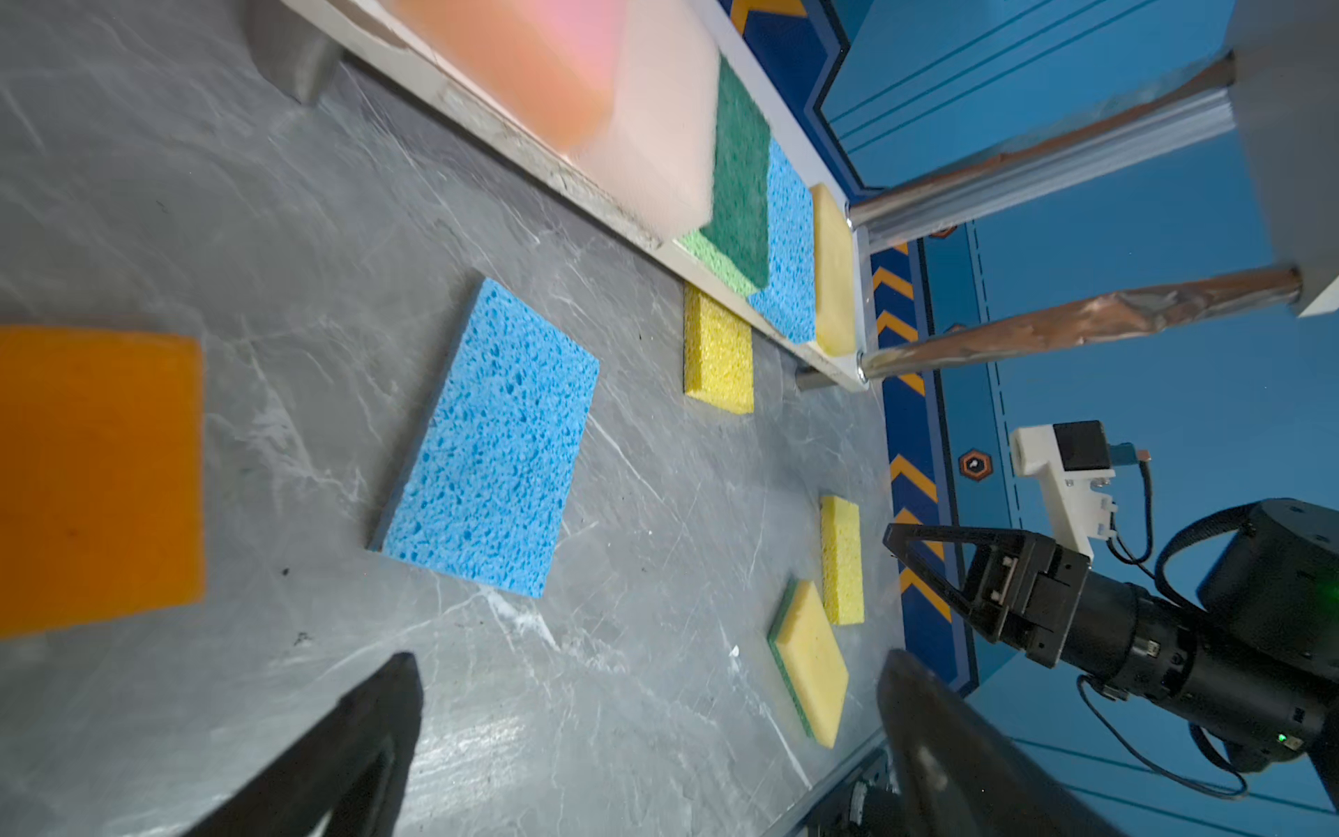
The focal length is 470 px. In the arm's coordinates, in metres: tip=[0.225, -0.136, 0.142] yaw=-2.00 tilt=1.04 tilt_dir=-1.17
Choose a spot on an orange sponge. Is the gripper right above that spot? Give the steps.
Orange sponge: at (95, 478)
Spot straight below the gripper: (379, 609)
Gap right in the image ≈ -0.078 m
Gap up in the image ≈ 0.041 m
Image right, in the arm's axes = (cos(yaw), sin(yaw)) = (cos(-2.00), sin(-2.00)) = (-0.416, -0.909)
Image up, in the arm's axes = (-sin(yaw), cos(yaw)) = (0.909, -0.416)
Move = gap right × image right + gap up × image up = -0.078 × (-0.416, -0.909) + 0.041 × (0.909, -0.416) = (0.070, 0.054) m
Goal = tip + move = (0.225, -0.136) + (0.070, 0.054) = (0.295, -0.082) m
Distance to move = √(0.070² + 0.054²) = 0.088 m
Lined up (within 0.02 m)? 0.088 ≥ 0.02, so no
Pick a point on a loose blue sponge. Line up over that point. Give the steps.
Loose blue sponge: at (501, 436)
Spot straight below the gripper: (379, 609)
Gap right in the image ≈ 0.038 m
Gap up in the image ≈ 0.066 m
Image right, in the arm's axes = (cos(yaw), sin(yaw)) = (cos(-2.00), sin(-2.00)) = (-0.416, -0.909)
Image up, in the arm's axes = (-sin(yaw), cos(yaw)) = (0.909, -0.416)
Move = gap right × image right + gap up × image up = 0.038 × (-0.416, -0.909) + 0.066 × (0.909, -0.416) = (0.044, -0.062) m
Goal = tip + move = (0.225, -0.136) + (0.044, -0.062) = (0.269, -0.198) m
Distance to move = √(0.044² + (-0.062)²) = 0.076 m
Lined up before the move (within 0.02 m)? 0.076 ≥ 0.02, so no
